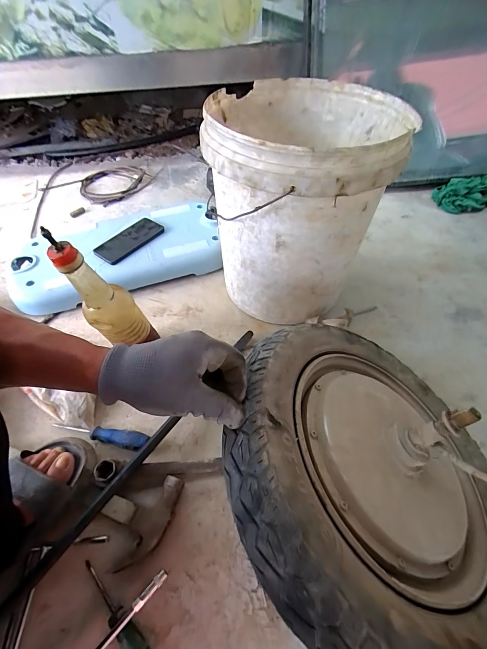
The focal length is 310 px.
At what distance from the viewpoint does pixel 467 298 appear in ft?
2.262

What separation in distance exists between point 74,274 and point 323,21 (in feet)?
2.966

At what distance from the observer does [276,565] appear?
22.8 cm

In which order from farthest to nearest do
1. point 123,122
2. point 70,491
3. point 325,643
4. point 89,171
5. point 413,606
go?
1. point 123,122
2. point 89,171
3. point 70,491
4. point 413,606
5. point 325,643

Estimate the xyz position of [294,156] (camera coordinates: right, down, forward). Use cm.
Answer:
(6.2, -20.7, 37.6)

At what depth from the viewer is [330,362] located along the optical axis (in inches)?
16.27

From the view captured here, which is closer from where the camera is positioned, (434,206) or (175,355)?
(175,355)

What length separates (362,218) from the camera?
476mm

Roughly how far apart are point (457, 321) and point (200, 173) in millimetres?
897

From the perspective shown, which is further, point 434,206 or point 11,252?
point 434,206

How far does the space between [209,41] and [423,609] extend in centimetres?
124.8

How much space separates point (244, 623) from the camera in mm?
374

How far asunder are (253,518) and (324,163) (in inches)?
15.34

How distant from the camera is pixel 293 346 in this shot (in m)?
0.375

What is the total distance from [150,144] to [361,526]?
1383 mm

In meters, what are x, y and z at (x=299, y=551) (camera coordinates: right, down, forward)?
(0.041, 0.167, 0.225)

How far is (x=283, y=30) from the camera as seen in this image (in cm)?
85.3

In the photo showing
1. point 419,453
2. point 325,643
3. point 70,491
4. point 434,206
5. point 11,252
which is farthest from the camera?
point 434,206

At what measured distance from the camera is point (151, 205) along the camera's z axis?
0.956 metres

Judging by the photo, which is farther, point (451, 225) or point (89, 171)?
point (89, 171)

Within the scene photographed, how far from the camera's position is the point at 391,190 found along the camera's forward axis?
1004 mm

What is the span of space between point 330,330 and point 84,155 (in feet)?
4.026

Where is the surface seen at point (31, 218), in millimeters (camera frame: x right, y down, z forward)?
(-656, -329, 946)
